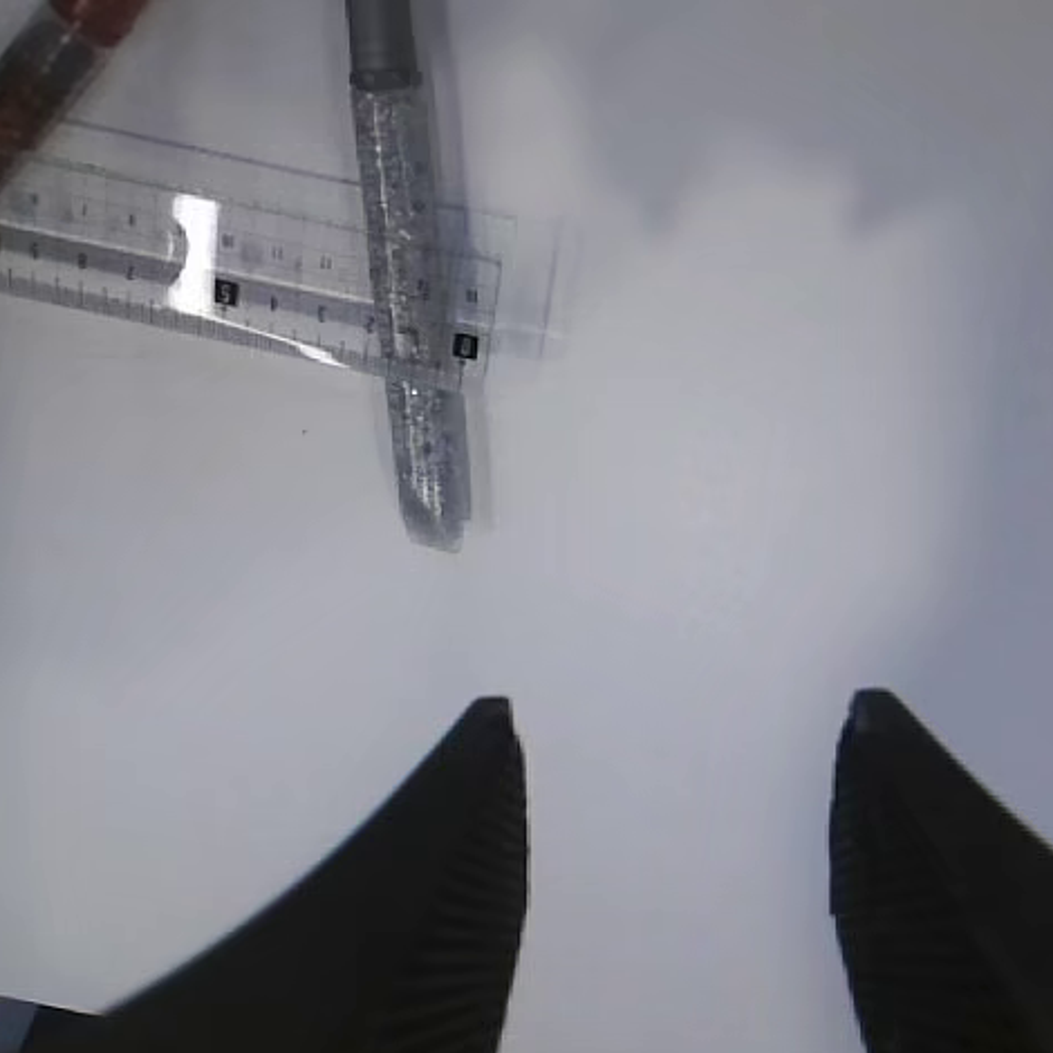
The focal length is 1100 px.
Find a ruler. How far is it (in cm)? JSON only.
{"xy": [157, 234], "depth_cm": 23.6}
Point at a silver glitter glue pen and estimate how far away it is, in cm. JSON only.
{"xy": [388, 90], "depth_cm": 21.3}
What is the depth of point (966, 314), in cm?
23.0
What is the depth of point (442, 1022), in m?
0.084
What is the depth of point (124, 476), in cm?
25.8
